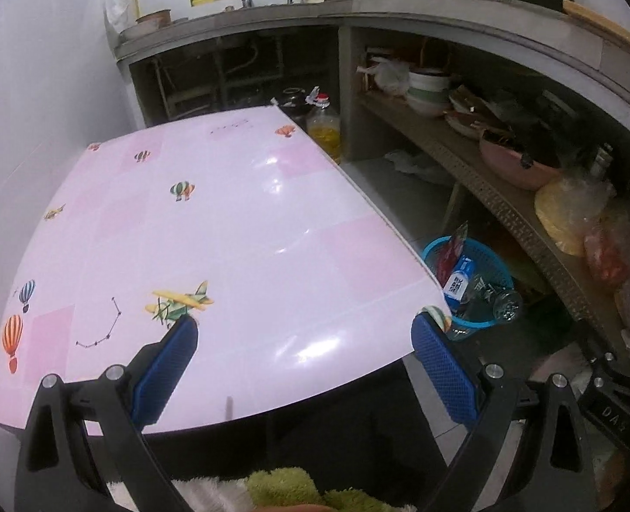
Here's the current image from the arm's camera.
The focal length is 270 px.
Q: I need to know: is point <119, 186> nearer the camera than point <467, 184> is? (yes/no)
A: Yes.
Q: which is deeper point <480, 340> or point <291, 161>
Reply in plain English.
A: When point <480, 340> and point <291, 161> are compared by camera distance, the farther is point <480, 340>.
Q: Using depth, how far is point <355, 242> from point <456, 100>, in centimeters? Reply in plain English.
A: Going straight from point <355, 242> to point <456, 100> covers 70 cm.
